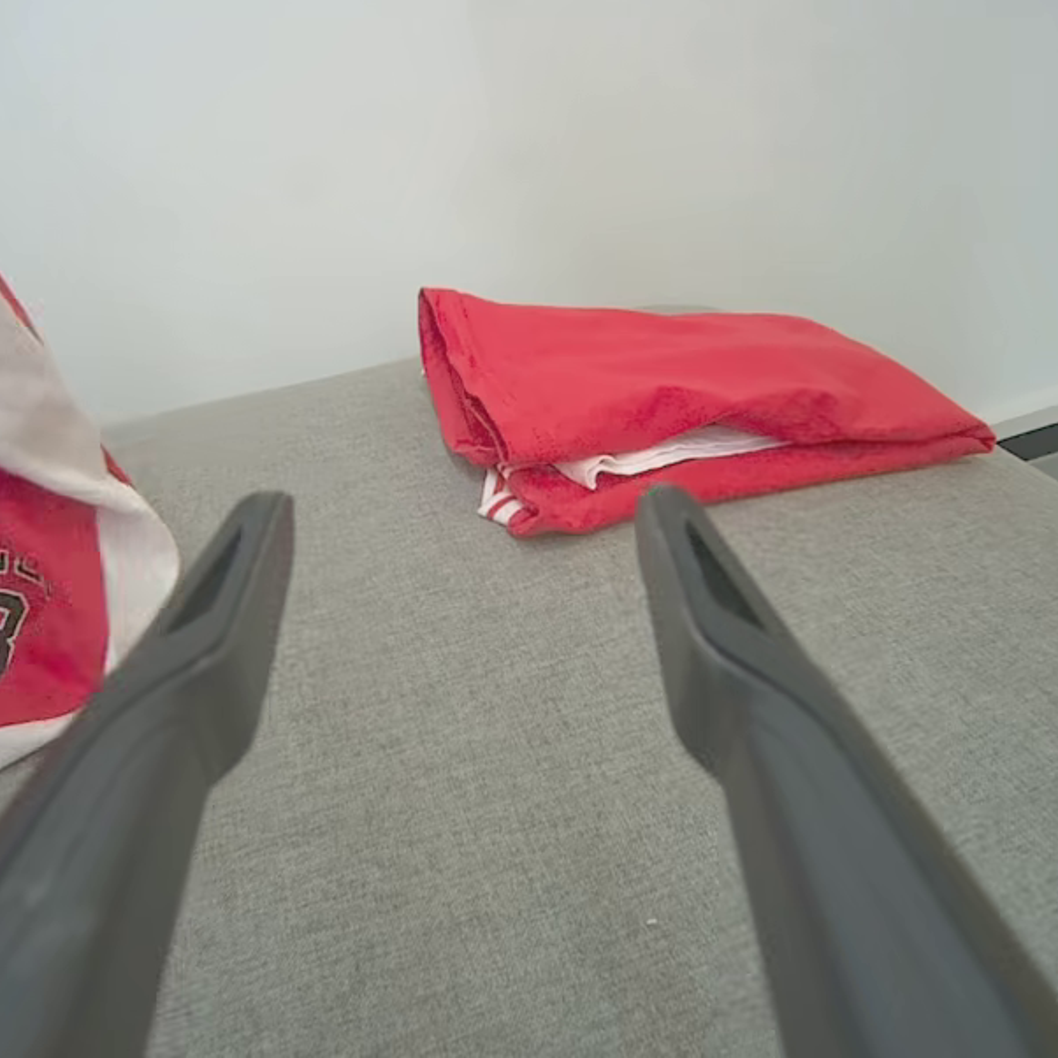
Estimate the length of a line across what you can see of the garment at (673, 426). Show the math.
Real size ≈ 22.7 cm
Opposite edges: (435, 408), (985, 451)
Size in pixels = √((985 - 435)² + (451 - 408)²) = 552 px
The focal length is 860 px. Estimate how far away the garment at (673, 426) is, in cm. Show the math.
Depth = focal length × real size / size in pixels = 860 × 22.7 / 552 = 35.4 cm
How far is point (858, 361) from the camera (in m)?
0.376
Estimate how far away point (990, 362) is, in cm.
80.3
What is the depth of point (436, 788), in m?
0.226
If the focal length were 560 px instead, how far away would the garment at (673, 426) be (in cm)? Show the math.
Depth = focal length × real size / size in pixels = 560 × 22.7 / 552 = 23.0 cm
